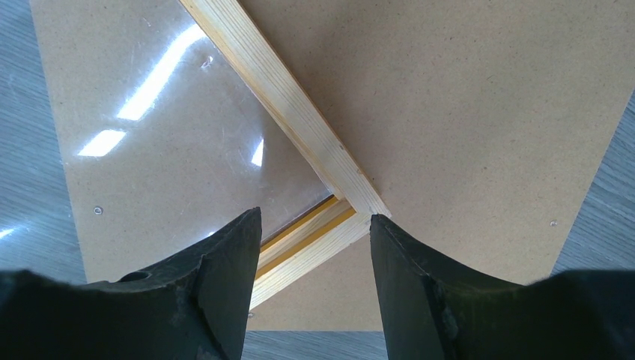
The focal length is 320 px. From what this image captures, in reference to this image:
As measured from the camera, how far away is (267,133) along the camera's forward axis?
0.573 feet

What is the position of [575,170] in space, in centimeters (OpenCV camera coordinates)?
(15.9, -0.6, 19.8)

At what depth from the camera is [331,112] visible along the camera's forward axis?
0.17 m

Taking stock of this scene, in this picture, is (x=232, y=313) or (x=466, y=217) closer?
(x=232, y=313)

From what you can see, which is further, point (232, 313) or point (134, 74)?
point (134, 74)

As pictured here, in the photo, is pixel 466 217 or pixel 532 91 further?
pixel 466 217

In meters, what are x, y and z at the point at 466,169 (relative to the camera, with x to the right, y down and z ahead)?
(0.087, -0.007, 0.192)

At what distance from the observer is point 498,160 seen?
0.19 metres

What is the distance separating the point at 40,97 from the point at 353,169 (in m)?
0.16

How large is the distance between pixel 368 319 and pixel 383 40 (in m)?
0.18

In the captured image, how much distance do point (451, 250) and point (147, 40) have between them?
0.21 m

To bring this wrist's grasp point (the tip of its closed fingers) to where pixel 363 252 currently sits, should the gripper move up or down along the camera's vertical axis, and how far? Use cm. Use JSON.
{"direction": "down", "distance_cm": 2.9}

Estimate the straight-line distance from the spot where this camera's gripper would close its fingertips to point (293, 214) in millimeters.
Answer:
47

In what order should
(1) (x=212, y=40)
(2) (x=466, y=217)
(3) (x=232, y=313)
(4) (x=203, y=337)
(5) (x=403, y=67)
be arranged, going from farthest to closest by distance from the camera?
(2) (x=466, y=217)
(5) (x=403, y=67)
(1) (x=212, y=40)
(3) (x=232, y=313)
(4) (x=203, y=337)

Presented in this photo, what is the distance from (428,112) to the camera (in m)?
0.18

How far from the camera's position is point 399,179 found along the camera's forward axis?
0.19 metres

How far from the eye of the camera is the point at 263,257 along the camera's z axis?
0.19 m

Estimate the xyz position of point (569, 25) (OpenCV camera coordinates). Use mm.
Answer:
(129, -80, 166)

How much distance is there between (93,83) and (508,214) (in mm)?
248

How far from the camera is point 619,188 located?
0.682ft

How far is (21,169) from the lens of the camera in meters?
0.17

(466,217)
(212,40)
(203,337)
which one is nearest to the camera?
(203,337)

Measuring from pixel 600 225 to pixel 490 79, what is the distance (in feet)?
0.45

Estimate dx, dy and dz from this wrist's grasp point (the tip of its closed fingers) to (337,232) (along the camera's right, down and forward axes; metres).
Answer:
(0.013, 0.011, 0.027)

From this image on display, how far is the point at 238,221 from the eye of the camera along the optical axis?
126 millimetres

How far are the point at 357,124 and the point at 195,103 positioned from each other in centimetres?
8.5

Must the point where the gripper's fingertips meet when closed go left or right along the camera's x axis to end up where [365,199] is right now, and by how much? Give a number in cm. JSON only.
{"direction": "right", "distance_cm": 2.7}
